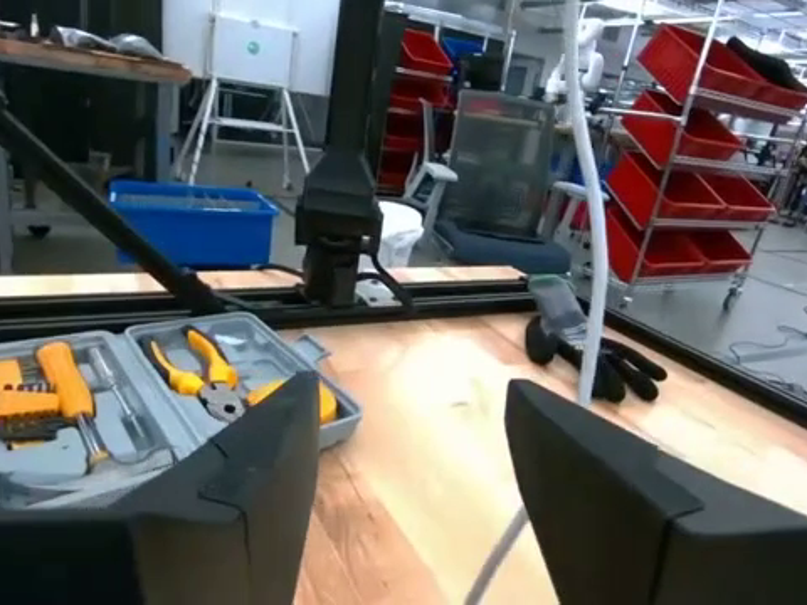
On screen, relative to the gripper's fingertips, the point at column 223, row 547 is lower.
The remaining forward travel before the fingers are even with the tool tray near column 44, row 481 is 148mm.
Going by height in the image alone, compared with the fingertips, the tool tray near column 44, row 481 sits lower.
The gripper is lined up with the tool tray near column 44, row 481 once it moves 188mm left and 140mm down.
